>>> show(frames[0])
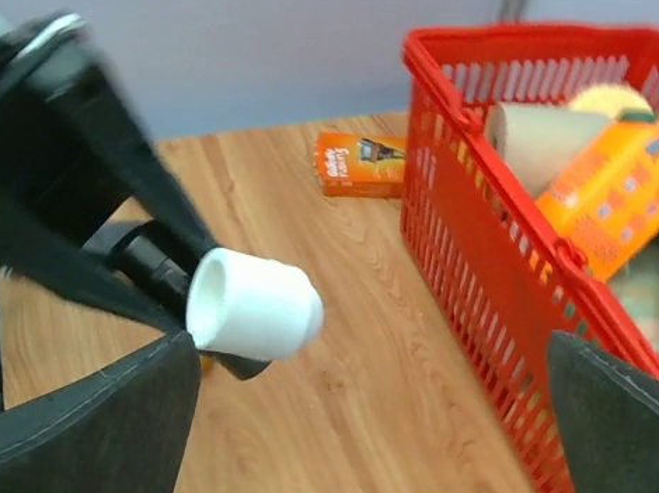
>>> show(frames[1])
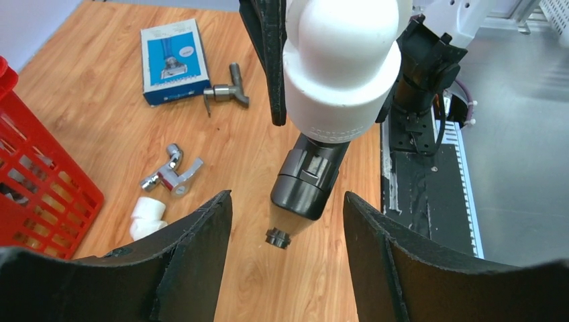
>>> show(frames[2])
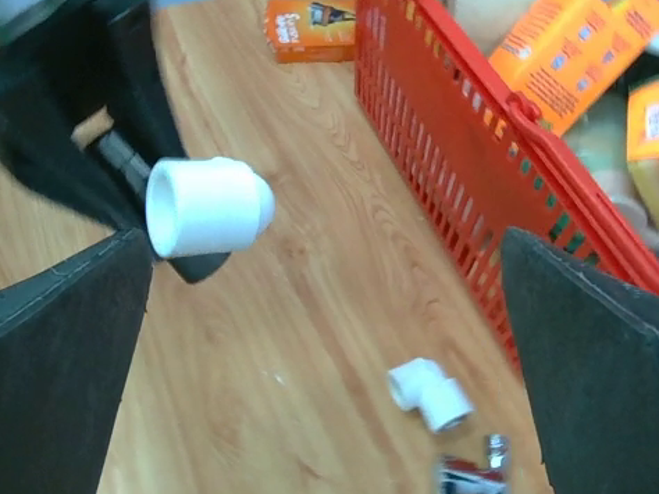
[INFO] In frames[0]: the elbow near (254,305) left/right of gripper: left
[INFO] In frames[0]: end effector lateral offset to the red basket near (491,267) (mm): 100 to the right
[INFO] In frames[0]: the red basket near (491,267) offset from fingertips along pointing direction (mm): 250
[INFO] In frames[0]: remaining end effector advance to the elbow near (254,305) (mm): 35
